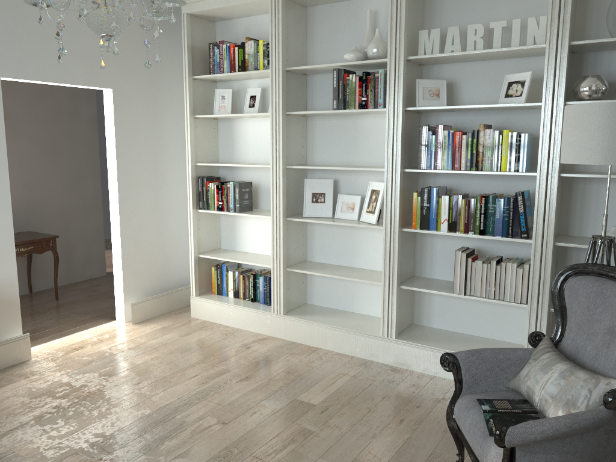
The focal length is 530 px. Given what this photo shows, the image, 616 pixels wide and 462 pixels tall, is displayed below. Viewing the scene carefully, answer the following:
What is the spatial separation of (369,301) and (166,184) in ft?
7.14

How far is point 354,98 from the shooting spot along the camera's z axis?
12.3 ft

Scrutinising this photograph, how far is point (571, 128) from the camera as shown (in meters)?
2.44

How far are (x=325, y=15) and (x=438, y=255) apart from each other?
6.70 feet

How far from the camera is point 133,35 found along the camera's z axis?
451 centimetres

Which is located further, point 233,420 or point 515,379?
point 233,420

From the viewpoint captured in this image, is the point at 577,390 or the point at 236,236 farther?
the point at 236,236

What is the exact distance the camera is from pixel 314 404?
323cm

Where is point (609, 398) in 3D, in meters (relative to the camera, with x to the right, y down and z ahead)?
(1.08, 0.60, 1.92)

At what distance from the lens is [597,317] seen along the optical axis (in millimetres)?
2292

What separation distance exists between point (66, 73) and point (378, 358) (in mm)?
3154

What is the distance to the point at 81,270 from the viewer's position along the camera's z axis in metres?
6.12

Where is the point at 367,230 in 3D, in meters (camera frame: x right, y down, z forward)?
(0.47, -0.01, 4.20)

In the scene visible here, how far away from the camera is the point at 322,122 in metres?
4.30

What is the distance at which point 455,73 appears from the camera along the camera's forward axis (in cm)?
368

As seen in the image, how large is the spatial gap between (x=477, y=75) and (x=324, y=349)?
7.43 ft

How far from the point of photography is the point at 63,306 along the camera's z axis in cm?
517

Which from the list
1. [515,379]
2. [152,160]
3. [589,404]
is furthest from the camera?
[152,160]

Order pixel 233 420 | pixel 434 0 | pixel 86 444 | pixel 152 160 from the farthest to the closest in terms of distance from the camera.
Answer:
pixel 152 160, pixel 434 0, pixel 233 420, pixel 86 444

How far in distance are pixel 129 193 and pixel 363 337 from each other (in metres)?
2.36

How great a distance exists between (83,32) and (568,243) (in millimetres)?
3771

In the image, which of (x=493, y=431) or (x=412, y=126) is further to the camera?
(x=412, y=126)

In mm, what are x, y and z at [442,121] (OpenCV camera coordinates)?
(949, -775, 3767)
